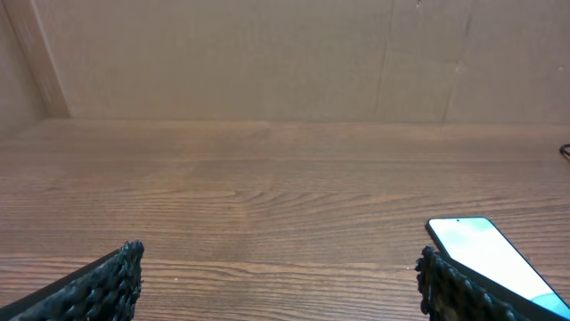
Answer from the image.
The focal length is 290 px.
What's the depth to the phone at <469, 239>, in cm? 31.4
Need to know: does aligning with the phone at <469, 239> require a leftward move of the jaws? No
